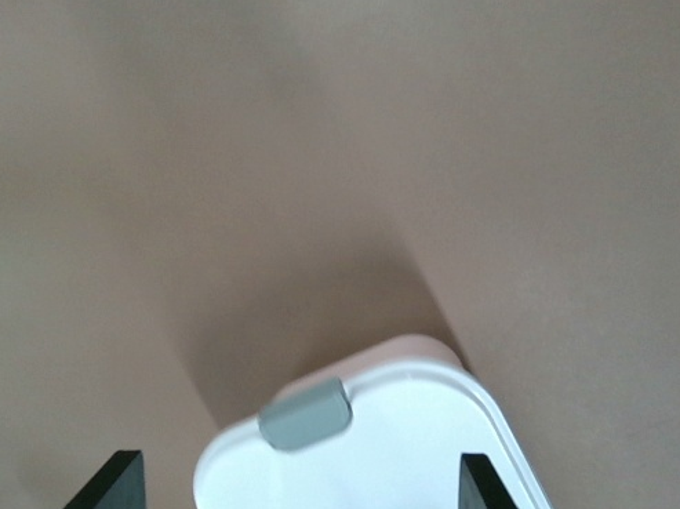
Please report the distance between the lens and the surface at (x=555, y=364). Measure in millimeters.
487

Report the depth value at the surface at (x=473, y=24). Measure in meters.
0.448

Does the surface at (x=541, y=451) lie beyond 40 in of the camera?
nope

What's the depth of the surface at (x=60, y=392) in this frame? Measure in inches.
22.3

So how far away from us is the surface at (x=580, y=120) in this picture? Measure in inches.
17.7

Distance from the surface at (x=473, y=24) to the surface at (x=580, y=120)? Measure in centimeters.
11.9

